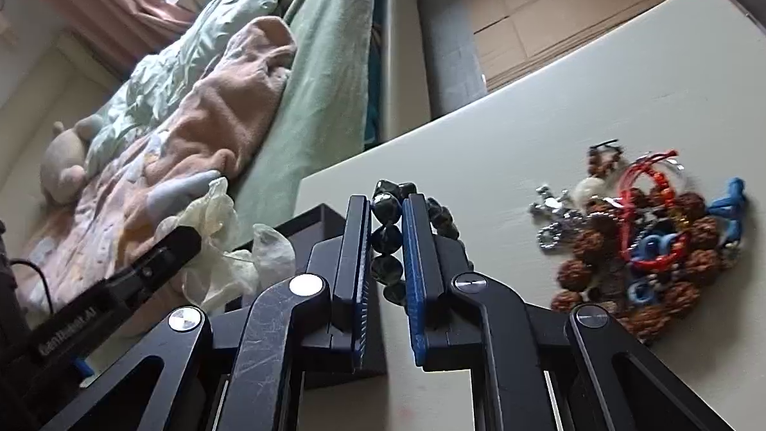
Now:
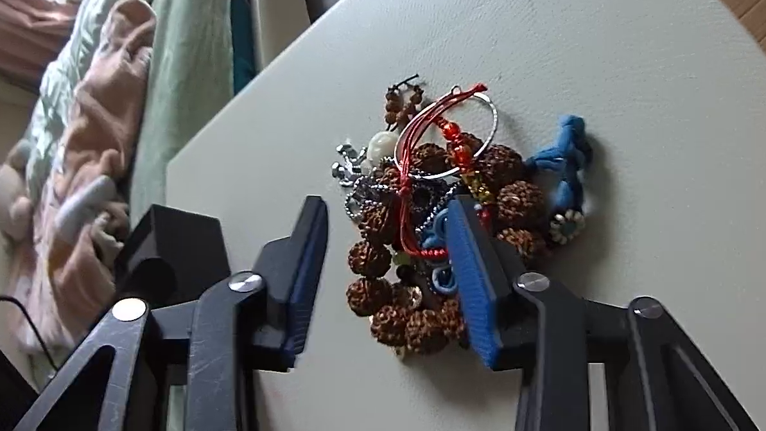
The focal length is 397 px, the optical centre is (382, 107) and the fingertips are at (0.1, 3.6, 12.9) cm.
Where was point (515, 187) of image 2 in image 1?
[707, 219]
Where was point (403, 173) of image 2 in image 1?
[624, 207]
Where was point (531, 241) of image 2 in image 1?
[714, 258]
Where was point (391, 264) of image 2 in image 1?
[593, 280]
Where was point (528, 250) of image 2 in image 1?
[709, 266]
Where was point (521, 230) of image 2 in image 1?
[709, 249]
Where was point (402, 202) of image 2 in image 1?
[623, 228]
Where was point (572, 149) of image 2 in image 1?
[739, 199]
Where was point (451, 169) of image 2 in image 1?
[658, 206]
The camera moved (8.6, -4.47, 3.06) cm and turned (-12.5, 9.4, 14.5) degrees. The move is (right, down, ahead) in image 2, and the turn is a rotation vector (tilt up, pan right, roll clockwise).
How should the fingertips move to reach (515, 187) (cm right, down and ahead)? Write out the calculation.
Same point in image 1: (707, 219)
Lens distortion: significant, but it mostly cancels in the depth
With the camera's turn undone = (707, 219) rotated by (12.5, -9.4, -14.5) degrees = (612, 57)
Disparity in y = 57 - 187 = -130 px
Pixels from centre = 57 - 107 = -50 px
Depth = (focal length * move down - pixels from centre * move ahead) / disparity = (397 * (-4.47) - (-50) * 3.06) / (-130) = (-1774.59 - (-153)) / (-130) = -1621.59 / (-130) = 12.5 cm
Right of the camera ~ 4.4 cm
Down from the camera ~ 2.7 cm
Offset = (right, down, depth) - fingertips = (4.4, 2.7, 12.5) - (0.1, 3.6, 12.9) = (4.3, -0.9, -0.4) cm
Between the fingers? maybe
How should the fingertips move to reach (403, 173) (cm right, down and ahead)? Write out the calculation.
Same point in image 1: (624, 207)
Lens distortion: too large to triangulate
Depth ~ 15.6 cm
Right of the camera = (x - centre x) * depth / focal length = (403 - 382) * 15.6 / 397 = 0.8 cm
Down from the camera = (y - centre y) * depth / focal length = (173 - 107) * 15.6 / 397 = 2.6 cm
Offset = (right, down, depth) - fingertips = (0.8, 2.6, 15.6) - (0.1, 3.6, 12.9) = (0.7, -1.0, 2.7) cm
Between the fingers? no
